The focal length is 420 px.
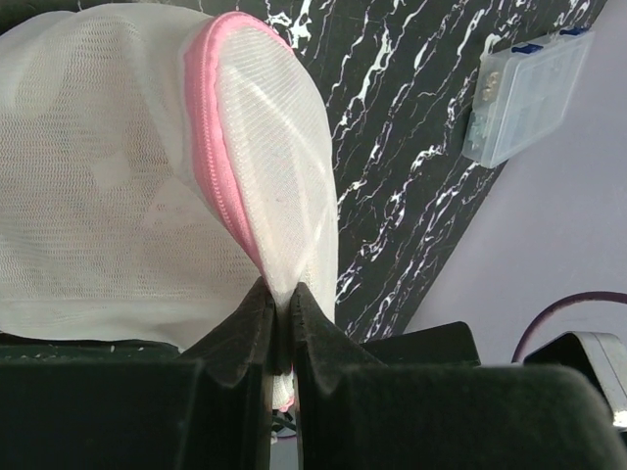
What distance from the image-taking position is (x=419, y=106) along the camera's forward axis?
1.513 ft

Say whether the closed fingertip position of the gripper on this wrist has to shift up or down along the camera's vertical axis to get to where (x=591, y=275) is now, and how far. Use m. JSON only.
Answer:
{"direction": "down", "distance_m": 0.041}

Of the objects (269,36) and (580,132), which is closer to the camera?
(269,36)

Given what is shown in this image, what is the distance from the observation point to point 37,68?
0.499 ft

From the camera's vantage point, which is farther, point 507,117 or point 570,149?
point 570,149

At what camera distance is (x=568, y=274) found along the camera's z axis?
662 mm

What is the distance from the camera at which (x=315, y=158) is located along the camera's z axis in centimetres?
15.0

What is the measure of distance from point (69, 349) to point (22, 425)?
328mm

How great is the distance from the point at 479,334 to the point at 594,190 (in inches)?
11.17

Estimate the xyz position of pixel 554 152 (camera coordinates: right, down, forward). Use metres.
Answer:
(0.394, -0.136, 0.715)

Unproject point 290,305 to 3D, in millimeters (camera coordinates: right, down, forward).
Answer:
(-7, 20, 120)

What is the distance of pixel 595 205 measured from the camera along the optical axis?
2.175 ft

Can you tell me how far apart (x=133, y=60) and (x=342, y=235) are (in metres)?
0.34

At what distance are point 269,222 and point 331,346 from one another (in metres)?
0.05

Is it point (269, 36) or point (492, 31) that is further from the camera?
point (492, 31)

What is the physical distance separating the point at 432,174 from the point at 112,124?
17.89 inches

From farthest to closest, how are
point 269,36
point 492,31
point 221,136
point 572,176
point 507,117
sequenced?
point 572,176 → point 507,117 → point 492,31 → point 269,36 → point 221,136

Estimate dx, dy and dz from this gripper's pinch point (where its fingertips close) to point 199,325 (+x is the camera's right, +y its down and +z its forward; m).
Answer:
(-0.033, 0.016, 0.011)

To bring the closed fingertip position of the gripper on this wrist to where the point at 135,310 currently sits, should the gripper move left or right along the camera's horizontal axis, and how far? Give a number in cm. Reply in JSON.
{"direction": "left", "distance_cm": 5.9}

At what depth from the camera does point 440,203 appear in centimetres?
60.4

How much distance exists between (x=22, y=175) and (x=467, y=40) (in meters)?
0.46

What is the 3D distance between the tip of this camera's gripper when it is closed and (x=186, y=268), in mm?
39

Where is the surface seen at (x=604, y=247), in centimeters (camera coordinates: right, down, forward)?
(42.8, 1.8, 64.3)

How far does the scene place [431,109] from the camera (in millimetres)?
480

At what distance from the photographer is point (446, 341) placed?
21.8 centimetres

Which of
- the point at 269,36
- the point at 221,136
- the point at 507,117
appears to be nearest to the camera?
the point at 221,136

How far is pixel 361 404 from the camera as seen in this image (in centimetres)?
3.3
